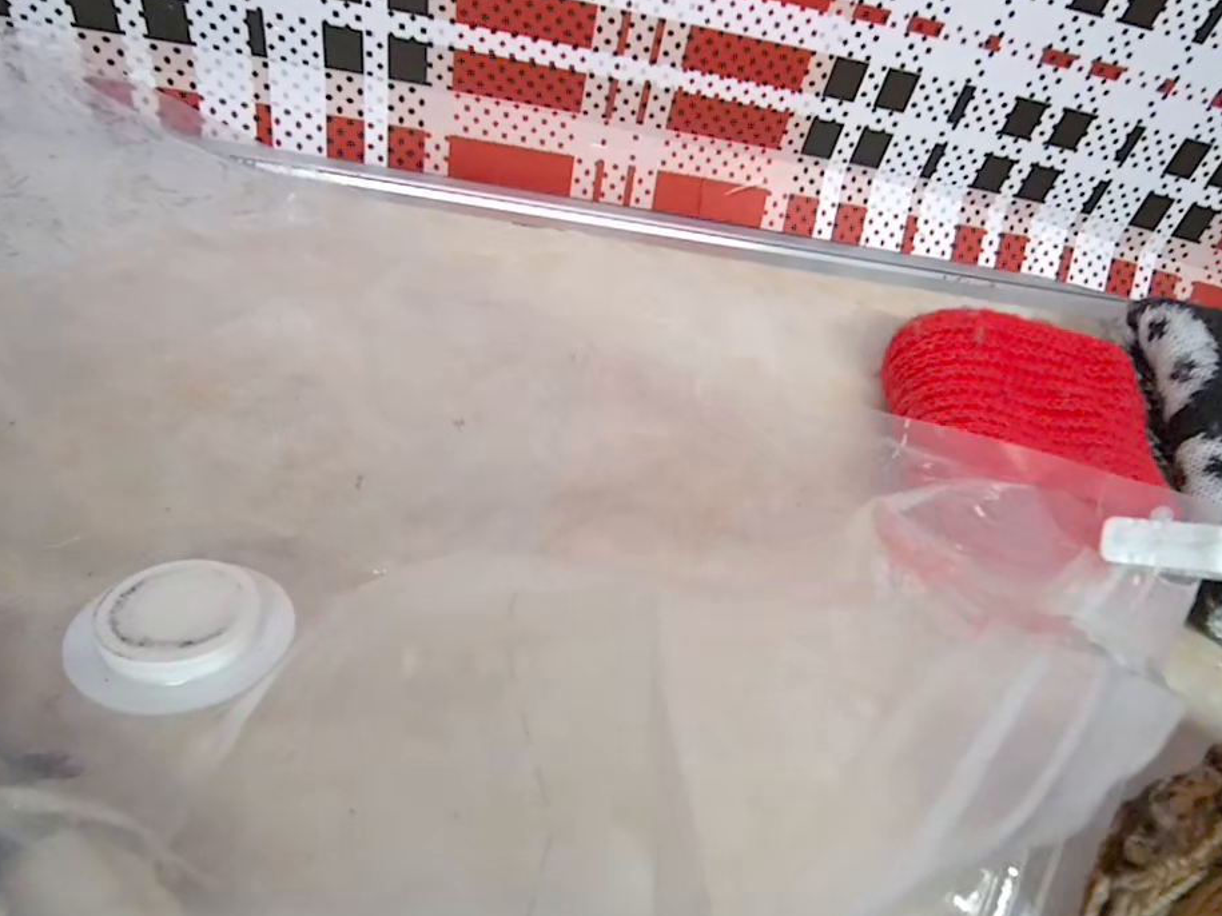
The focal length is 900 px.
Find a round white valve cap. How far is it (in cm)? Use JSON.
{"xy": [180, 636], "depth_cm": 28.0}
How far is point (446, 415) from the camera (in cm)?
36.5
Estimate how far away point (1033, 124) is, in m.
0.510
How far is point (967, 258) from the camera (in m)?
0.557
